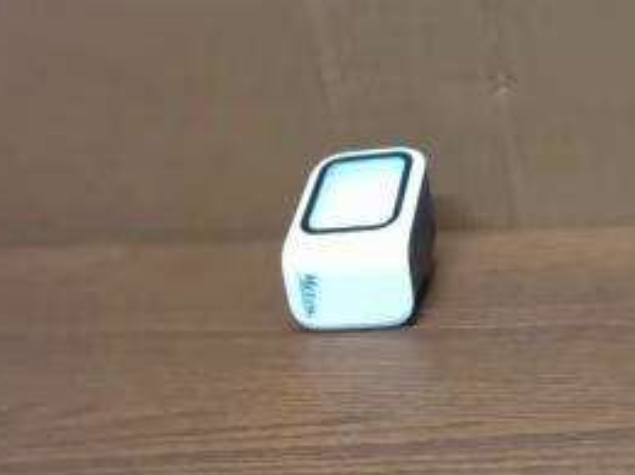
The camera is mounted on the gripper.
Tell me if pixel (45, 111) is farther away than pixel (543, 170). (yes/no)
yes

Of pixel (305, 295) and pixel (67, 138), which is a longer way from the camera?
pixel (67, 138)

how far pixel (45, 111) from pixel (305, 295)
roughly 40cm

I'd like the distance from the camera to pixel (577, 50).
roughly 56cm

